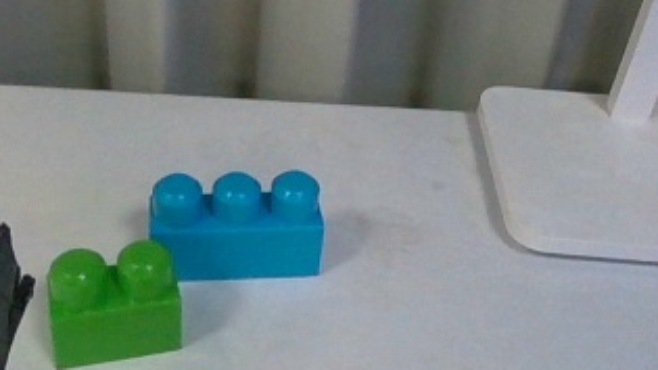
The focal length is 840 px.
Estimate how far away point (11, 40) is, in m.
0.69
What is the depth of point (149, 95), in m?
0.66
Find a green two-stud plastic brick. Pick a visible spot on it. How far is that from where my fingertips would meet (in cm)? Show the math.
Where the fingertips would meet: at (357, 250), depth ≈ 10.2 cm
Green two-stud plastic brick: at (111, 314), depth ≈ 40.9 cm
Ahead = object depth − fingertip depth = 40.9 − 10.2 = 30.7 cm
Right of the fingertips ≈ -8.9 cm
Down from the fingertips ≈ 8.7 cm
Distance = √(ahead² + right² + down²) = √(30.7² + (-8.9)² + 8.7²) = 33.1 cm
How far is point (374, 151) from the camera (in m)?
0.61
